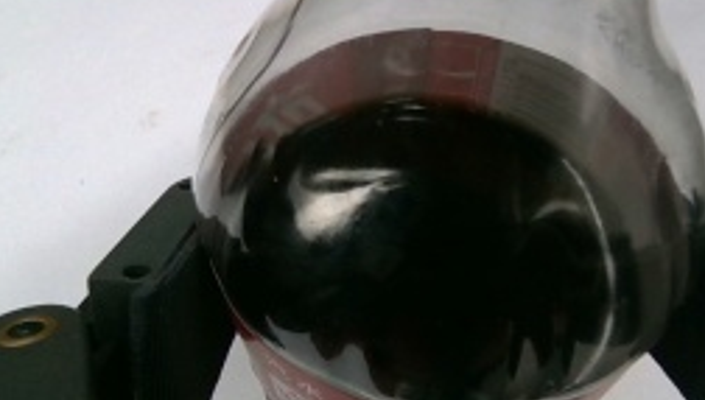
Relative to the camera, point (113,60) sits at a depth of 29.9 centimetres.
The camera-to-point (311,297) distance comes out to 7.2 centimetres.
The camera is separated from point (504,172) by 6.7 centimetres.
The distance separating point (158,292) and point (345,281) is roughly 2.4 centimetres.
